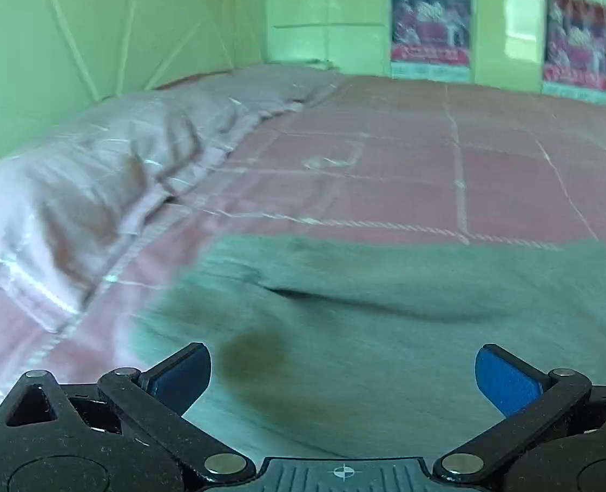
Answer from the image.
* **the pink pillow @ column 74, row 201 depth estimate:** 0.368 m.
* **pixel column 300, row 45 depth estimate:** 1.833 m.
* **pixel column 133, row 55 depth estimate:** 0.906 m.
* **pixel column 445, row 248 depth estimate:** 0.302 m.
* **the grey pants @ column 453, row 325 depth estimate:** 0.228 m.
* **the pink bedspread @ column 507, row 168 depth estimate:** 0.503 m.
